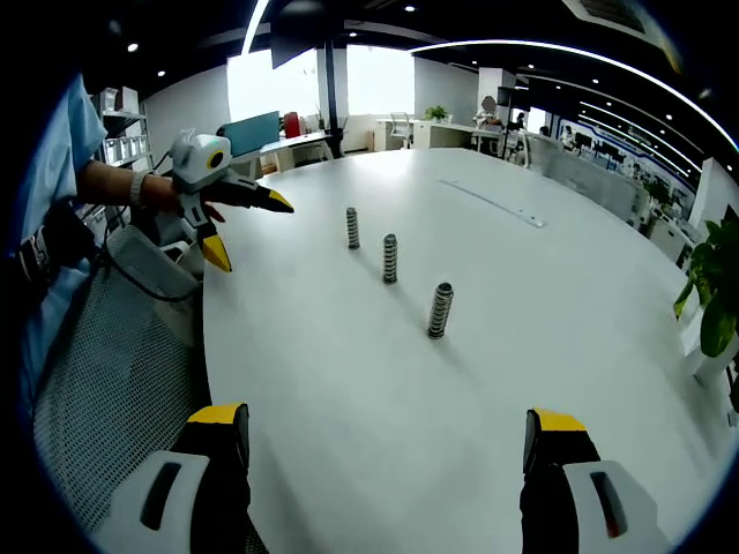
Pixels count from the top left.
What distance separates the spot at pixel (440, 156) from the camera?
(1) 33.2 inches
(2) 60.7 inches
1
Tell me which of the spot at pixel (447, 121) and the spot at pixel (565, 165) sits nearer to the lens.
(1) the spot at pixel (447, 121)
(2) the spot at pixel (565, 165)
2
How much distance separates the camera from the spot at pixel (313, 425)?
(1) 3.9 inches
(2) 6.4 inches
2
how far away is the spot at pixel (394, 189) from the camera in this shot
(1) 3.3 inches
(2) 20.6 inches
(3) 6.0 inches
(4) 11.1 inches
2
